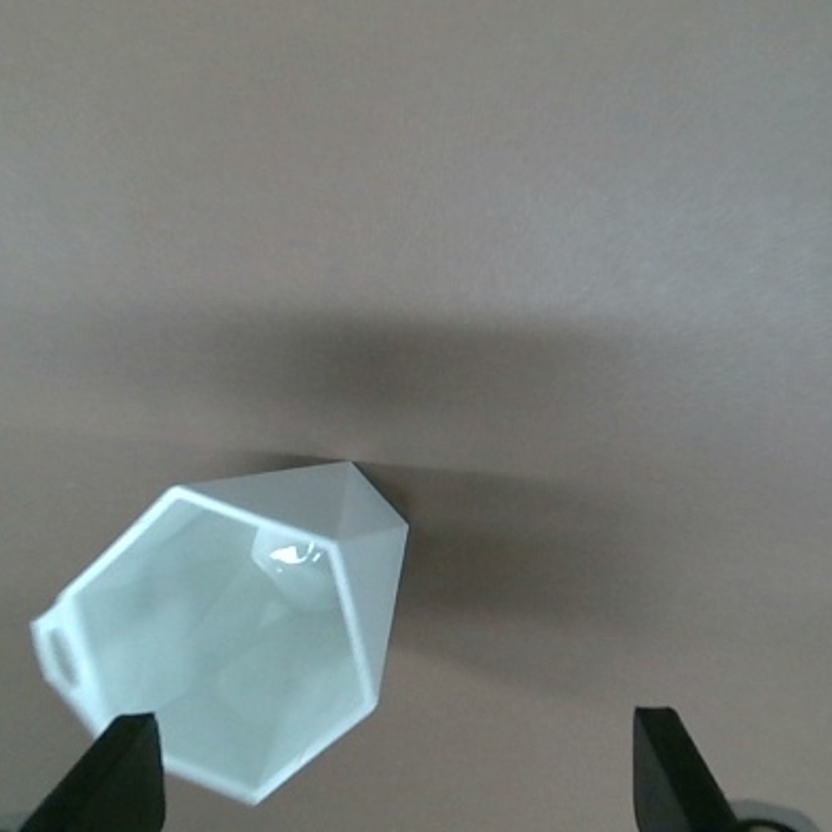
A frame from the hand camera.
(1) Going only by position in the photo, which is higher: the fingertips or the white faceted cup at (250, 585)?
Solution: The white faceted cup at (250, 585).
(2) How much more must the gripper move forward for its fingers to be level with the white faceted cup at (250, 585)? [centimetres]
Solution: 13.4 centimetres.
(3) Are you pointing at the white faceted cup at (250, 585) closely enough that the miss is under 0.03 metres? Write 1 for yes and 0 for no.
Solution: 0
